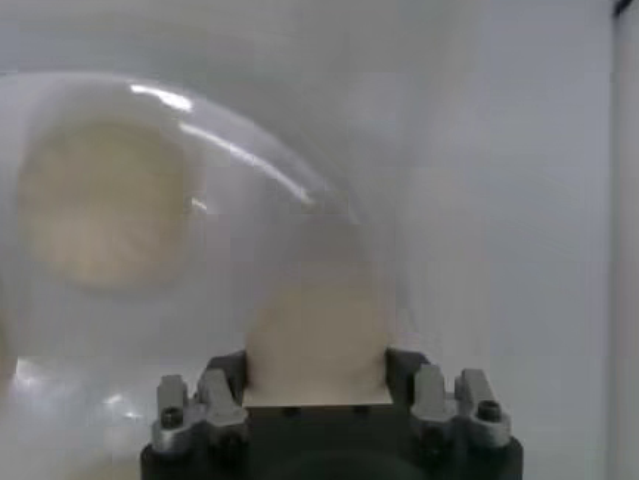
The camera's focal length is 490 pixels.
please estimate depth for the surface at x=509, y=275
Round it. Answer: 12 inches
Depth of the surface at x=503, y=138 from the viewer? Round it. Answer: 13 inches
what depth is the surface at x=202, y=169 at
Round it. Answer: 10 inches
How much distance separates the camera from the surface at x=261, y=368? Round it. Answer: 9 inches
The surface at x=422, y=135 closer than 30 inches to the lens? Answer: Yes
How far into the scene is the surface at x=9, y=86, counting from the camera? Round it. Answer: 9 inches
Give me the range from the camera to the surface at x=400, y=95. Round it. Answer: 12 inches
Determine the distance from the surface at x=503, y=138 to the surface at x=509, y=275. Round it. Answer: 4 inches
